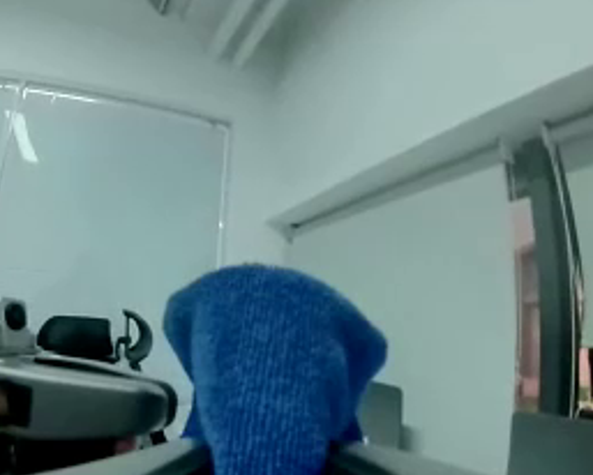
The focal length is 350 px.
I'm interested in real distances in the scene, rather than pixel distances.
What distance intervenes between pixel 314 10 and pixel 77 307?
6.929 ft

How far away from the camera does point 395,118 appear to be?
1.22 meters

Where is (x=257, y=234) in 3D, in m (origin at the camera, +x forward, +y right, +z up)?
(2.009, -0.227, 0.021)

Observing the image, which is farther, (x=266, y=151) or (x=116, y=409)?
(x=266, y=151)

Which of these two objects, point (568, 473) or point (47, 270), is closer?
point (568, 473)

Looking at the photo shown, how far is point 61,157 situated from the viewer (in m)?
1.54

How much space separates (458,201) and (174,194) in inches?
54.53

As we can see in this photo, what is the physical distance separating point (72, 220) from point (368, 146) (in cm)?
140.9

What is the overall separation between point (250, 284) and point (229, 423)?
0.126 feet

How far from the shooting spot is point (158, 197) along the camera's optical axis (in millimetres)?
1760

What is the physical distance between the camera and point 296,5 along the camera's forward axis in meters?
2.10

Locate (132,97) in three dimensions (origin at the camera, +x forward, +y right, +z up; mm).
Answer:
(1756, -893, 785)

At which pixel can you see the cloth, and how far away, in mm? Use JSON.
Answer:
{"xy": [264, 462], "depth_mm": 80}

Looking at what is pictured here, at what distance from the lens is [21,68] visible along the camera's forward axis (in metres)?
1.47

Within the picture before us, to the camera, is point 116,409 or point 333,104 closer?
point 116,409

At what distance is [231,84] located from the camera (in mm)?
2089

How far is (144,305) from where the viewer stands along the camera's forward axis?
1.63 metres

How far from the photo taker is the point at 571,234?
0.86 m
